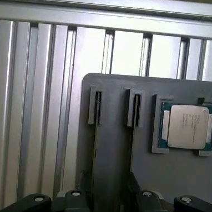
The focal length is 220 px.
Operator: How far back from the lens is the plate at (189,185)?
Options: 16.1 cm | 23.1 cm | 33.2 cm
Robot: 23.1 cm
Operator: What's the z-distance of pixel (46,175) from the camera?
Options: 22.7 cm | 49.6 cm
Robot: 22.7 cm
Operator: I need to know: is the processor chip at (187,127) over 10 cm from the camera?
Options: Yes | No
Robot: Yes
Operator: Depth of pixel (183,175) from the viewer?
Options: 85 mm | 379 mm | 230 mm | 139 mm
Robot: 230 mm
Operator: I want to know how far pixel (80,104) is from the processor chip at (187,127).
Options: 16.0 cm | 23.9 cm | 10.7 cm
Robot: 10.7 cm
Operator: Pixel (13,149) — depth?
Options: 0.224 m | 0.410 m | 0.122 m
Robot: 0.224 m
